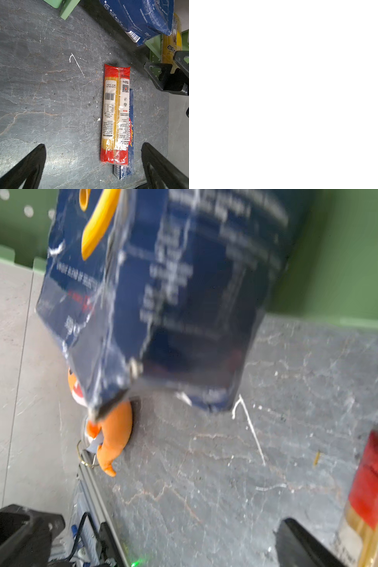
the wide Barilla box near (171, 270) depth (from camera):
6.6 centimeters.
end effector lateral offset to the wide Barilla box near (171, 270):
Right 0.3 centimeters.
